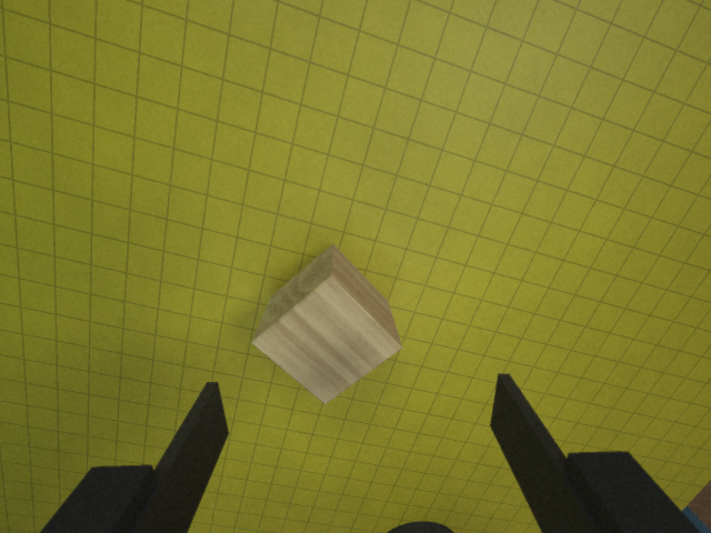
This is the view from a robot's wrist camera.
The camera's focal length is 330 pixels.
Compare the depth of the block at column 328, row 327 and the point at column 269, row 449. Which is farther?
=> the point at column 269, row 449
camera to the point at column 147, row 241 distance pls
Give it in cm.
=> about 22.2 cm
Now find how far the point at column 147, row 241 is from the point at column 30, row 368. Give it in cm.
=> about 14.7 cm
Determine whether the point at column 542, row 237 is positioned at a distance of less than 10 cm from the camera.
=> no
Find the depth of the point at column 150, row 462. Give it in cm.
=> about 29.3 cm
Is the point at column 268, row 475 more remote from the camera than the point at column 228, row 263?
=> yes
